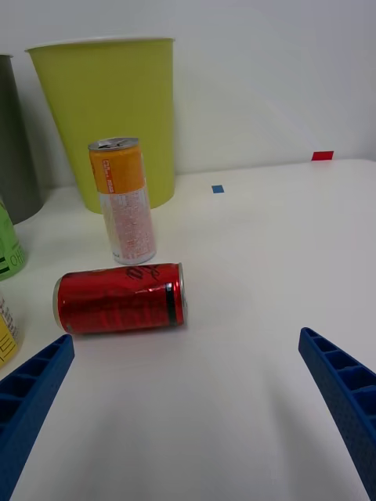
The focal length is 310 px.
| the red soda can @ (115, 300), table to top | 2.1 in |
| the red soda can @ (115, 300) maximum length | 4.2 in |
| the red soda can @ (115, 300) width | 2.1 in |
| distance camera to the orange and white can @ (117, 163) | 11.6 in |
